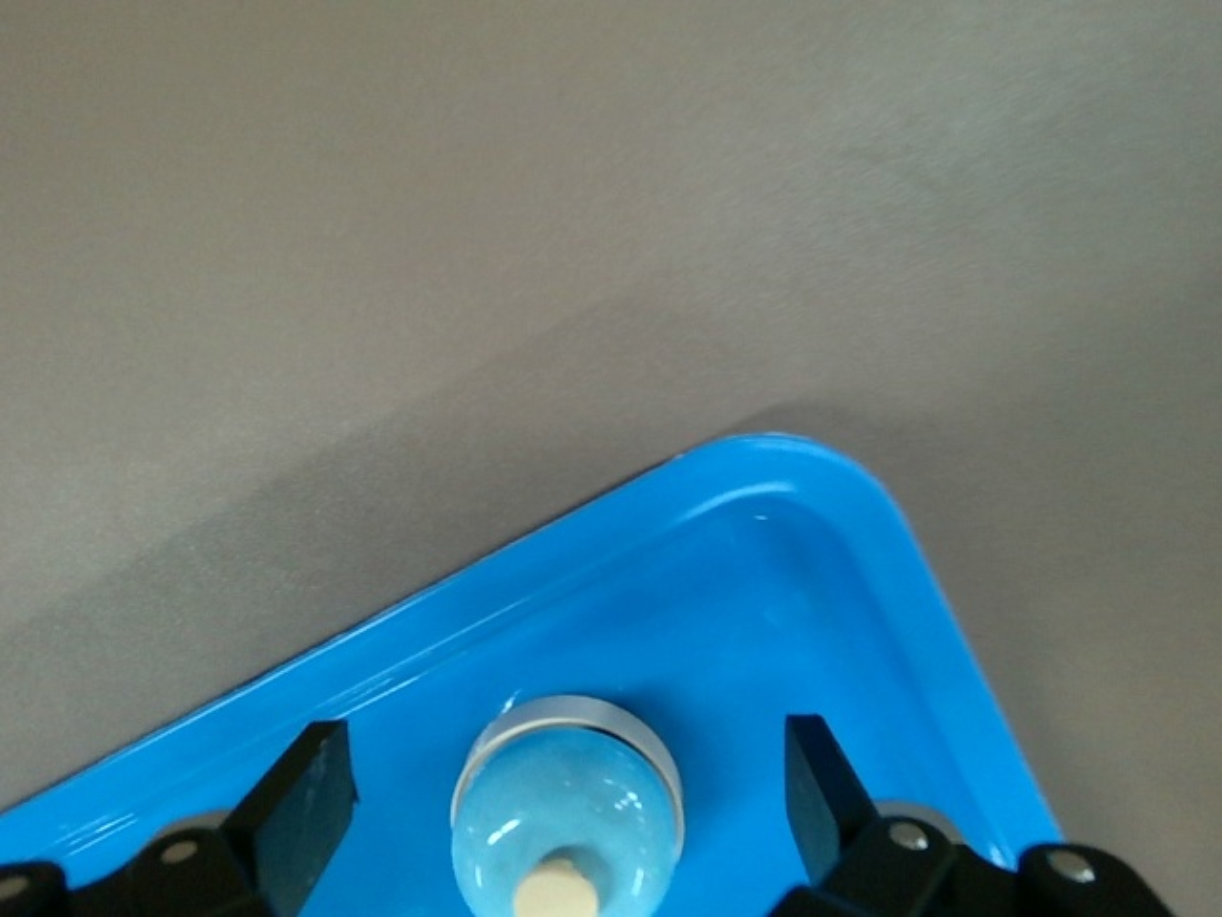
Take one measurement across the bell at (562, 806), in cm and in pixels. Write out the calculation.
True size: about 6.2 cm
Opposite edges: (451, 806), (682, 806)
Size in the image = 682 - 451 = 231 px
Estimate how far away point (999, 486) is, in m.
0.200
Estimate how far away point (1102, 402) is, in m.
0.196
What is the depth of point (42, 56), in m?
0.193
